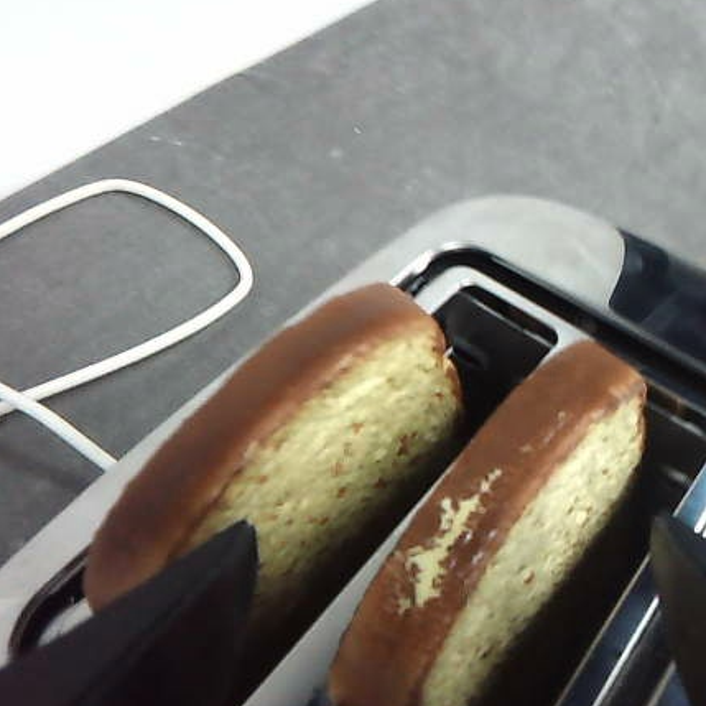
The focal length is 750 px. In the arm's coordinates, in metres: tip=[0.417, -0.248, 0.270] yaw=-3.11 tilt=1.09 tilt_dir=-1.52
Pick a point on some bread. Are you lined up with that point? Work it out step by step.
Bread: at (512, 517)
Where the gripper would land if lowered straight down: (465, 583)
Offset right in the image ≈ 0.009 m
Offset up in the image ≈ 0.012 m
Image right, in the arm's axes = (cos(yaw), sin(yaw)) = (cos(-3.11), sin(-3.11)) = (-1.000, -0.032)
Image up, in the arm's axes = (-sin(yaw), cos(yaw)) = (0.032, -1.000)
Move = offset right * image right + offset up * image up = 0.009 * (-1.000, -0.032) + 0.012 * (0.032, -1.000) = (-0.009, -0.012) m
Target = tip + move = (0.417, -0.248) + (-0.009, -0.012) = (0.408, -0.260) m
Distance to move = sqrt((-0.009)^2 + (-0.012)^2) = 0.015 m
Lined up (within 0.02 m)? 0.015 < 0.02, so yes
